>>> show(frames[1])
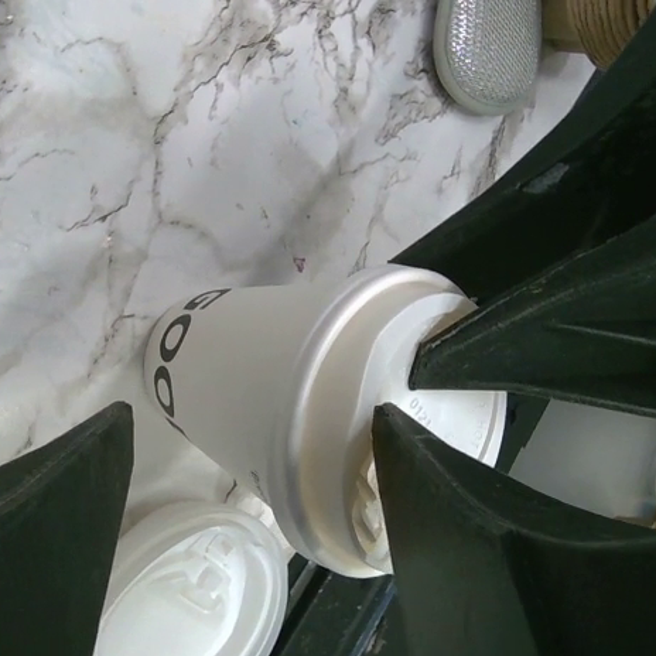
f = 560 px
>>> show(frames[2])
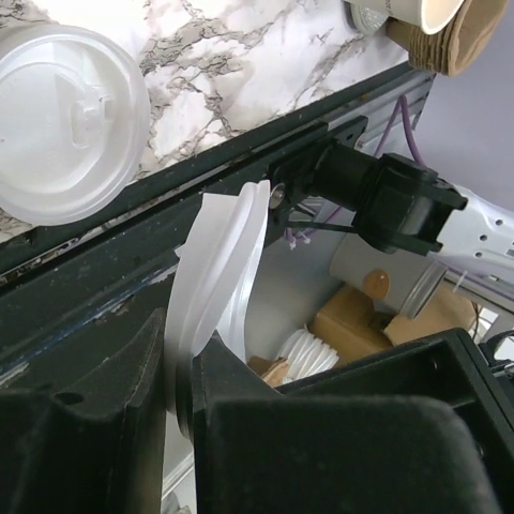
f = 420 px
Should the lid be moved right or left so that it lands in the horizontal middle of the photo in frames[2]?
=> right
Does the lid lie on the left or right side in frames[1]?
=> left
